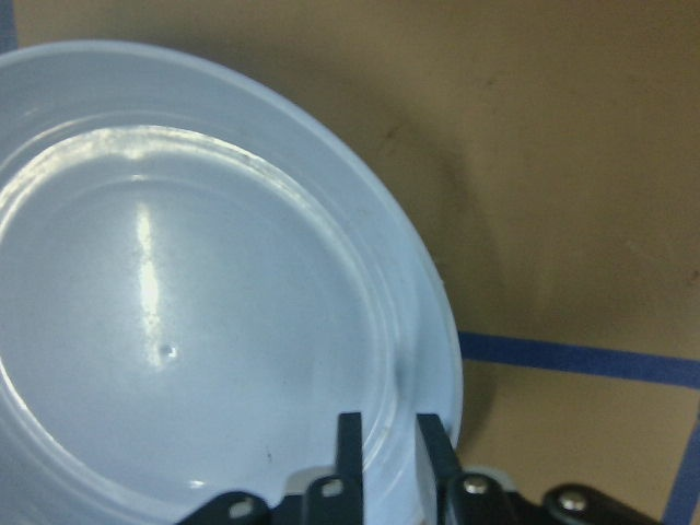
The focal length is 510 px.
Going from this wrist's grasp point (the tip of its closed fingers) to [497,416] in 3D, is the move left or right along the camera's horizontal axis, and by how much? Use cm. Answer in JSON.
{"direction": "right", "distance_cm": 3.8}

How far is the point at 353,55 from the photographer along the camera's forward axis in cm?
14.7

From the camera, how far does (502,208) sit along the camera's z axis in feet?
0.51

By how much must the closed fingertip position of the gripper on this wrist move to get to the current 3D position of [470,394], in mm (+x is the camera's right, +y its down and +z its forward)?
(29, -13, 13)

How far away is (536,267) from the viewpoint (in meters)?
0.16

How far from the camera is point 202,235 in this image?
16.7cm

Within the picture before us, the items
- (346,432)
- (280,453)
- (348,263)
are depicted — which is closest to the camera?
(346,432)

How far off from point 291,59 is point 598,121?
0.09 m

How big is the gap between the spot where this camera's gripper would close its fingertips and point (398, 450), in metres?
0.02

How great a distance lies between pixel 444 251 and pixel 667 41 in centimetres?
8.3

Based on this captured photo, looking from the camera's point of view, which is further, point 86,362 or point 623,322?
point 86,362

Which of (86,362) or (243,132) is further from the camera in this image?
(86,362)

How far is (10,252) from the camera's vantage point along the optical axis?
0.569 feet

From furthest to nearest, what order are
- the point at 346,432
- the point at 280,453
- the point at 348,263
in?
the point at 280,453 > the point at 348,263 > the point at 346,432

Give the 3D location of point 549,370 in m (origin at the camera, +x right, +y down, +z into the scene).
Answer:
(0.065, 0.035, 0.168)

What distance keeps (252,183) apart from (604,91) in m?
0.11

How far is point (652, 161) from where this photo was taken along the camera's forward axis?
0.477 feet

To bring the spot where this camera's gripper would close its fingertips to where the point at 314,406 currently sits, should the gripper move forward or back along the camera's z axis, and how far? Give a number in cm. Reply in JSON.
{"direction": "forward", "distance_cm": 1.9}

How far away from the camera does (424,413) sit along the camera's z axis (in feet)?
0.51

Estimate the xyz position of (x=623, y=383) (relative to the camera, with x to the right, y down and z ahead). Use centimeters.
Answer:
(8.9, 3.9, 16.6)

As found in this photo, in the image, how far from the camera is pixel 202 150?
16.0 centimetres

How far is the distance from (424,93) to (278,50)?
0.147 ft

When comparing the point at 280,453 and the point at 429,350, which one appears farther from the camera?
the point at 280,453

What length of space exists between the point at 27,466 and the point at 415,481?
146 mm

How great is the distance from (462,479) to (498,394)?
6.2 centimetres

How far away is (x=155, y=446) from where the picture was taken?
0.626 ft

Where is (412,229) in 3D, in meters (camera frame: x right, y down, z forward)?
(0.019, -0.010, 0.156)
